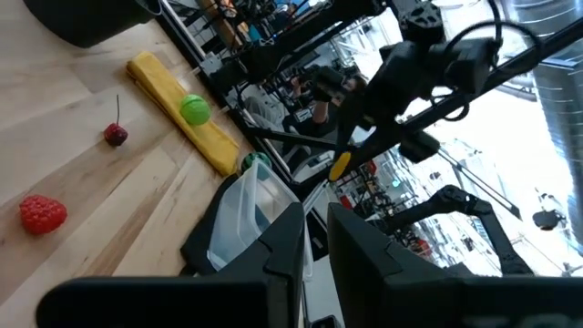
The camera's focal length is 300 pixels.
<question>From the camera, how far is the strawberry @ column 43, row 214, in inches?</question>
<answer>About 7.8 inches</answer>
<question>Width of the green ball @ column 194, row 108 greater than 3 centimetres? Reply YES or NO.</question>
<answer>YES</answer>
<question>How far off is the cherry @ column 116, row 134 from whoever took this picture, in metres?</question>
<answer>About 0.313 metres</answer>
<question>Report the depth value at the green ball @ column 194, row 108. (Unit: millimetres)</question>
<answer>About 484 millimetres</answer>
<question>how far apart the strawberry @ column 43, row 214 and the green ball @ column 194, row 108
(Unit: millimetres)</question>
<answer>About 313 millimetres</answer>
